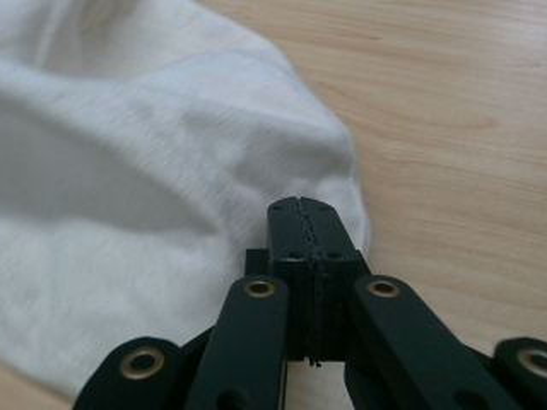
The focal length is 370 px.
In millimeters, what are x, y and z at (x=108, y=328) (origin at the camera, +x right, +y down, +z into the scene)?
(-55, 41, 121)

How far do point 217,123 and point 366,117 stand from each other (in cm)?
9.7

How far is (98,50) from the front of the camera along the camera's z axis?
0.729 ft

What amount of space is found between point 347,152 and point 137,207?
9.3 cm

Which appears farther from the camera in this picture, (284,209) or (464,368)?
(284,209)

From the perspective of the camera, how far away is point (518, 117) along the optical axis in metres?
0.20

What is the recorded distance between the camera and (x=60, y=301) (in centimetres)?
13.1

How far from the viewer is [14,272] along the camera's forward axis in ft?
0.47

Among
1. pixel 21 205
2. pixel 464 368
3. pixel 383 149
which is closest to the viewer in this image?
pixel 464 368

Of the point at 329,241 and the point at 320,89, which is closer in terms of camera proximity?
the point at 329,241

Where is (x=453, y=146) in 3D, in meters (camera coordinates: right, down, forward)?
(0.093, -0.030, 0.193)

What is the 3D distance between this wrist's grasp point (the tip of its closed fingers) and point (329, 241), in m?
0.03

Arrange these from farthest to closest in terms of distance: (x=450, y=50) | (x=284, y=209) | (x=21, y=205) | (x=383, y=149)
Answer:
(x=450, y=50), (x=383, y=149), (x=21, y=205), (x=284, y=209)

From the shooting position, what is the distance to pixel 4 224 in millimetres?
158

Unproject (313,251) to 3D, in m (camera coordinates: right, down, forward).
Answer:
(0.009, 0.010, 0.083)

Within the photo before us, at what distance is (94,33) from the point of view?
0.22 m

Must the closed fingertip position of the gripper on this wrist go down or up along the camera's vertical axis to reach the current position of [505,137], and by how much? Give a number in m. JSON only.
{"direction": "up", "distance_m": 0.042}

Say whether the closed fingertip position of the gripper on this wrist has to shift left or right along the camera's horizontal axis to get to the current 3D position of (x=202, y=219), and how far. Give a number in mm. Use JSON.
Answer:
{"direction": "left", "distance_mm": 31}

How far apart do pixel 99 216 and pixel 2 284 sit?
4.5 cm

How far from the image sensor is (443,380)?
0.05 m

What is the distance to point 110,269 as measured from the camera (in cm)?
13.8

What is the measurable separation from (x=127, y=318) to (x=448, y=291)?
0.12 metres

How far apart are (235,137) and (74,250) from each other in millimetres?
78

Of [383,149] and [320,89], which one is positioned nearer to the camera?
[383,149]

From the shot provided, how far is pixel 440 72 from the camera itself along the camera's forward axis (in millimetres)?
228

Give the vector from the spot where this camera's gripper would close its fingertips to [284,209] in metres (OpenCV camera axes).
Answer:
(-0.003, -0.005, 0.001)
